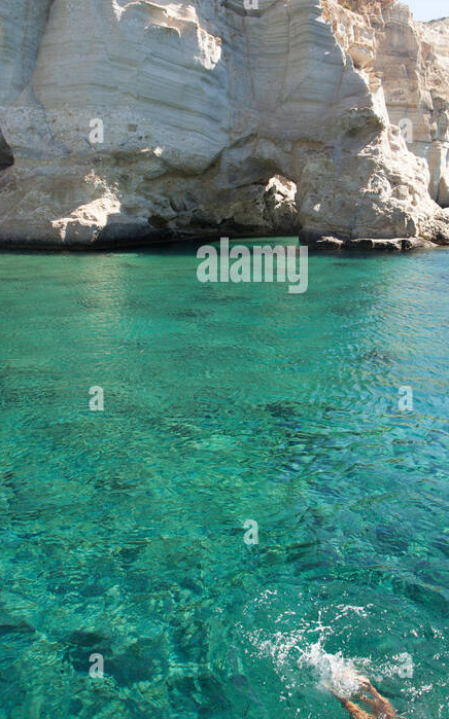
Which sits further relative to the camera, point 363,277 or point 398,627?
point 363,277

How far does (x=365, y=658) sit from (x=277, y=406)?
4826mm

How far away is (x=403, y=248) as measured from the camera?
25601 mm

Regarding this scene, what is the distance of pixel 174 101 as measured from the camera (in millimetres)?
25425

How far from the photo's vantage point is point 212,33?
2659cm

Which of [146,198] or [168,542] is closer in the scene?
[168,542]

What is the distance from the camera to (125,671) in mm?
4478

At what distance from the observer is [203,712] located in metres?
4.14

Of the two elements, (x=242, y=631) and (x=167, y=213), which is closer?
(x=242, y=631)

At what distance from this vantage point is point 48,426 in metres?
8.62

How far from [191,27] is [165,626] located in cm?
2485

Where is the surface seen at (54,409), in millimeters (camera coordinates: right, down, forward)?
(-2225, 640, 9174)

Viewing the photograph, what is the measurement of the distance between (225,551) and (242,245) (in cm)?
2236

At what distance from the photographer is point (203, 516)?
6.34 m

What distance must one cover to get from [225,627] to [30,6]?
25733 mm

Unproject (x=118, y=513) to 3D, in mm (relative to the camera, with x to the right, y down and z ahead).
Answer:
(-955, 1396, 6429)

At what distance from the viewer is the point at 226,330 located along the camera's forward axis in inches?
527

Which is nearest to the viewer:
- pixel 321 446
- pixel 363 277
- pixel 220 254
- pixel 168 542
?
pixel 168 542

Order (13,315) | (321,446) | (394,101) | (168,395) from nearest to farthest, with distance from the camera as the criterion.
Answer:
(321,446)
(168,395)
(13,315)
(394,101)

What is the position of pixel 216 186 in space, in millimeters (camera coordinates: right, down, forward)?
(-298, -7222, 28092)

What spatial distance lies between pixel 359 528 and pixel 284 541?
0.69 m

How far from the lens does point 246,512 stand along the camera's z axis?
6.39 meters

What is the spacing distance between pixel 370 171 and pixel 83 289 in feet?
43.0
